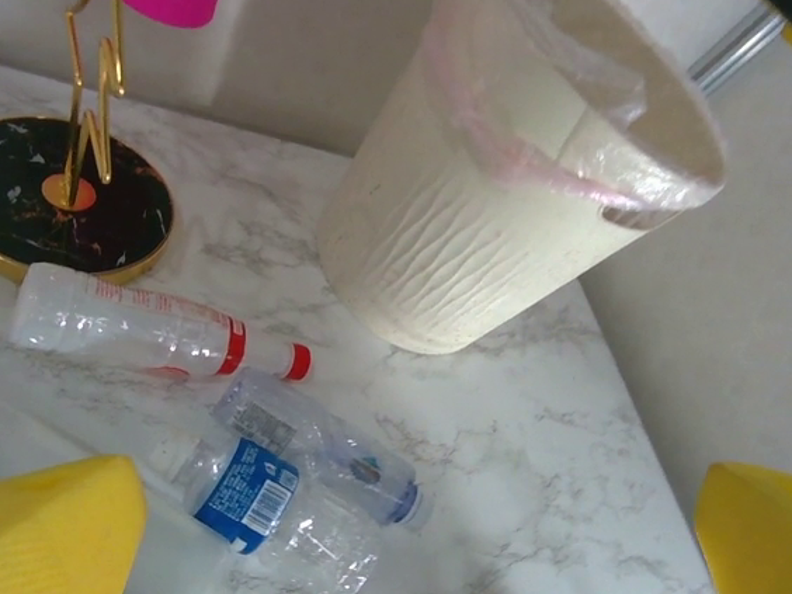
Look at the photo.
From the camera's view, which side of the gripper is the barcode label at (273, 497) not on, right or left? Right.
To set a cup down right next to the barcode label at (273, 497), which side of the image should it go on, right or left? Left.
